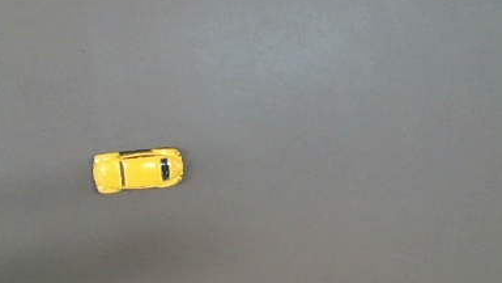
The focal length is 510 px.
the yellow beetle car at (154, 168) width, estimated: 1.6 inches
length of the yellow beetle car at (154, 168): 4.0 inches
